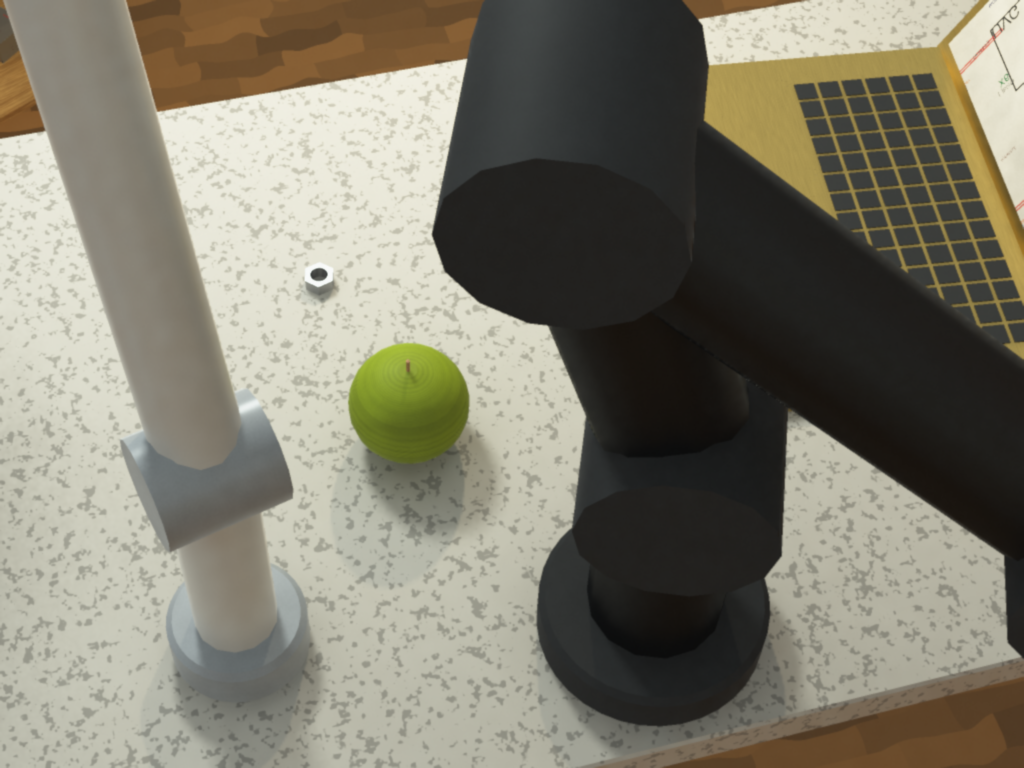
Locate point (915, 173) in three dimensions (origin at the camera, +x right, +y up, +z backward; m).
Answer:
(0.301, 0.157, -1.322)

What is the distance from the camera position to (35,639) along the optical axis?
3.577ft

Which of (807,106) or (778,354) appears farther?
(807,106)

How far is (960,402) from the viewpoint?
808mm

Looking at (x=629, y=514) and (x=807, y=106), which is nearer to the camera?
(x=629, y=514)

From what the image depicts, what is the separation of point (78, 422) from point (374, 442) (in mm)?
208

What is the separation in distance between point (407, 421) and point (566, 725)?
214mm

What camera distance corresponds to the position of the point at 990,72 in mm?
1345

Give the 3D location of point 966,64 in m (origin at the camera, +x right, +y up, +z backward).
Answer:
(0.352, 0.247, -1.370)

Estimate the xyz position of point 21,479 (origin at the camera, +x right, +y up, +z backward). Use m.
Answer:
(-0.321, -0.062, -1.157)

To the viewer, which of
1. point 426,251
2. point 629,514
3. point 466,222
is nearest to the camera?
point 466,222

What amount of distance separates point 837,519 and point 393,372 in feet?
1.00

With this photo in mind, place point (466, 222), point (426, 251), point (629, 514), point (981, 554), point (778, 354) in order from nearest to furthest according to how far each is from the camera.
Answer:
point (466, 222) → point (778, 354) → point (629, 514) → point (981, 554) → point (426, 251)

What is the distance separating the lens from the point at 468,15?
254.7 centimetres

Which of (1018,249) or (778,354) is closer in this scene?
(778,354)

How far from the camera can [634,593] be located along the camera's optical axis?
39.53 inches

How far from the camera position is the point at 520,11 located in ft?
2.48

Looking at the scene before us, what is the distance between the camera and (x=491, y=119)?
28.35 inches

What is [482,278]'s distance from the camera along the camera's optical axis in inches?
29.88

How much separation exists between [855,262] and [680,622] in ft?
1.01

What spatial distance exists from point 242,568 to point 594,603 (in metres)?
0.21

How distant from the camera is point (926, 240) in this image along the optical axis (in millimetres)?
1284

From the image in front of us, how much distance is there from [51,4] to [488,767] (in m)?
0.53
